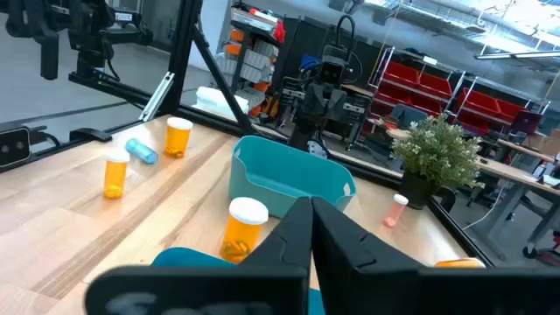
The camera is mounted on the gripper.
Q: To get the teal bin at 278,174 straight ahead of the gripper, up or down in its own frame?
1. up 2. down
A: 2.
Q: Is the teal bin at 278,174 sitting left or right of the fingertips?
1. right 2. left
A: 2.
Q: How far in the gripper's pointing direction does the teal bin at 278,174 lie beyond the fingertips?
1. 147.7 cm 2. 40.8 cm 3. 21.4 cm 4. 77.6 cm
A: 2.
